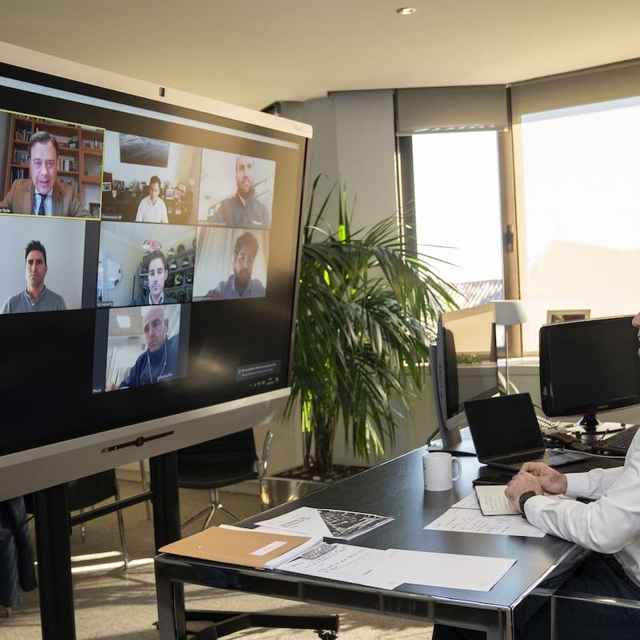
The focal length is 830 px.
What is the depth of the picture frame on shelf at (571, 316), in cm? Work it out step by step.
Edge pixels: (546, 317), (590, 315)
Real size ~ 30.5 cm
Size in pixels = sqrt((590 - 546)**2 + (317 - 315)**2) = 44 px
Distance = focal length * real size / size in pixels = 830 * 30.5 / 44 = 575.3 cm
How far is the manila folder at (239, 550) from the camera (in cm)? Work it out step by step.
Edge pixels: (159, 551), (320, 540)
Real size ~ 38.2 cm
Size in pixels = sqrt((320 - 159)**2 + (551 - 540)**2) = 161 px
Distance = focal length * real size / size in pixels = 830 * 38.2 / 161 = 196.9 cm
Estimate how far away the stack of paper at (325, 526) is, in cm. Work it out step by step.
Edge pixels: (256, 524), (393, 518)
Real size ~ 35.6 cm
Size in pixels = sqrt((393 - 256)**2 + (524 - 518)**2) = 137 px
Distance = focal length * real size / size in pixels = 830 * 35.6 / 137 = 215.7 cm
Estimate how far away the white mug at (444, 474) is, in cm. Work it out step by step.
Edge pixels: (442, 452), (442, 491)
Real size ~ 11.9 cm
Size in pixels = 491 - 452 = 39 px
Distance = focal length * real size / size in pixels = 830 * 11.9 / 39 = 253.3 cm
